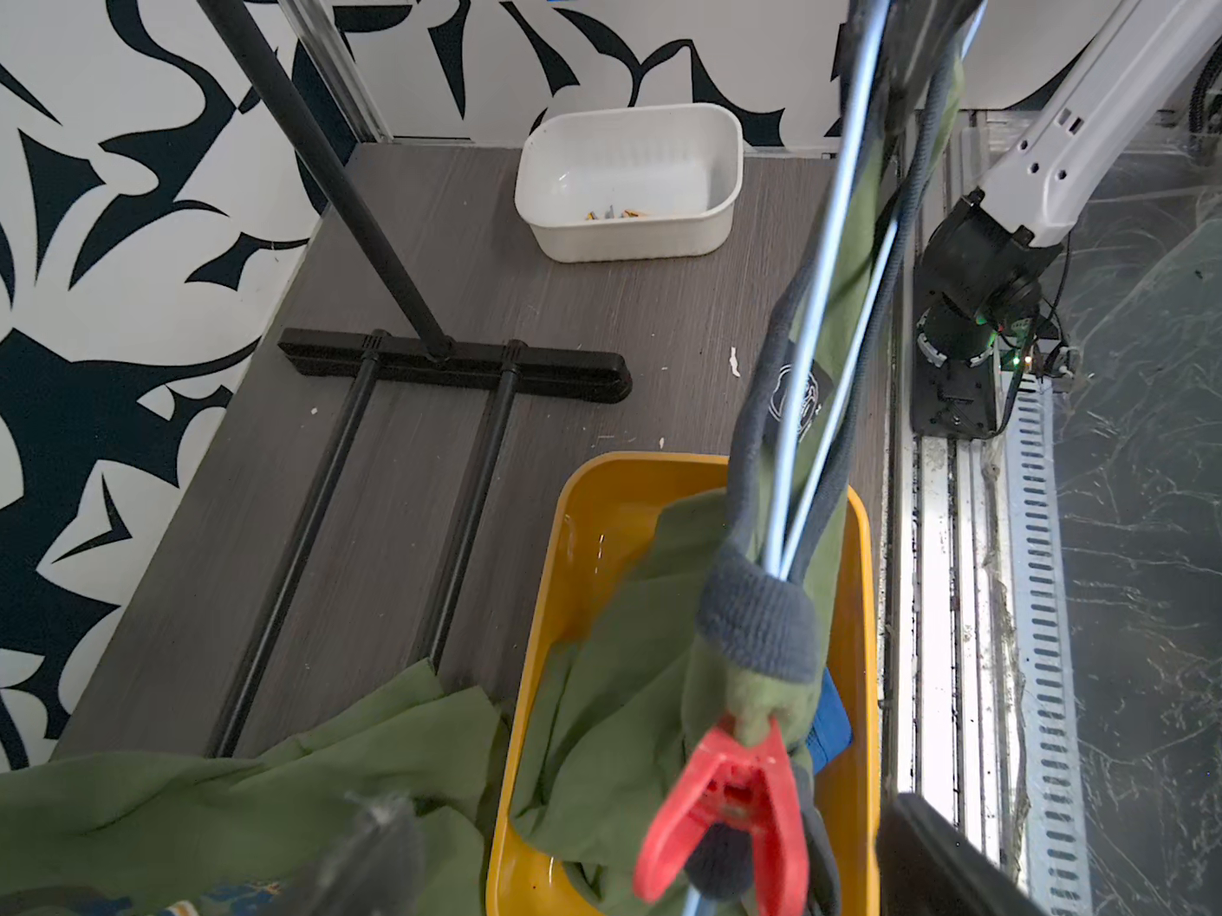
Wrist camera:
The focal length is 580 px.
Query: real length of the white bin? Roughly is fine.
Result: It measures roughly 26cm.
Query: Set the gripper width for the white bin: how wide is it? Roughly is fine.
Result: 17cm
